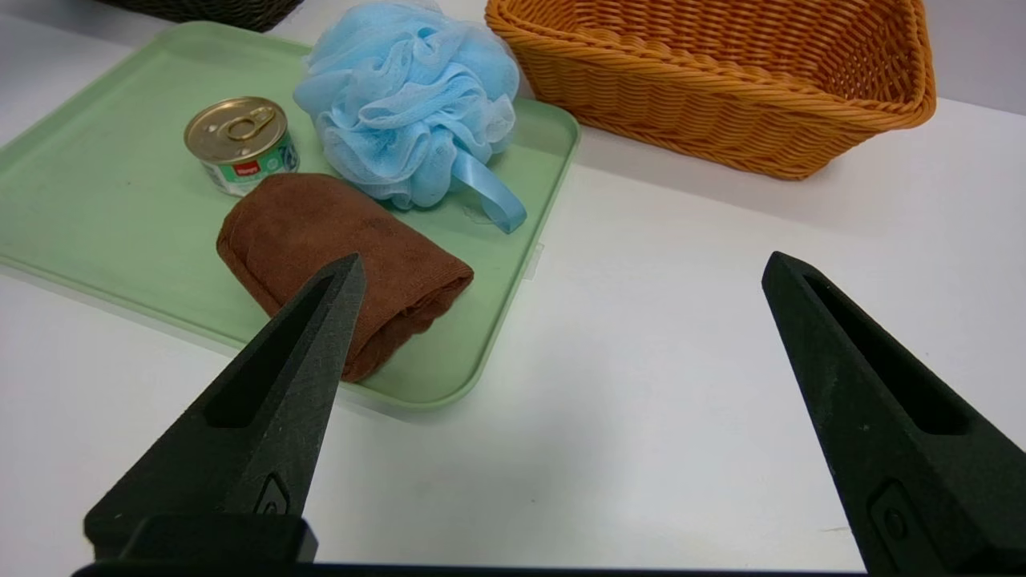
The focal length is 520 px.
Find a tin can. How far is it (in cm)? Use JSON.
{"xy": [236, 133], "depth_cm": 34.4}
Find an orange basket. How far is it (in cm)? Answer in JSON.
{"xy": [749, 82], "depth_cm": 31.2}
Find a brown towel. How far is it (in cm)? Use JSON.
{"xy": [304, 221], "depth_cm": 27.6}
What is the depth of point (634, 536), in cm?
25.0
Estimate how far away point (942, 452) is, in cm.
6.7
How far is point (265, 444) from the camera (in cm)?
7.0
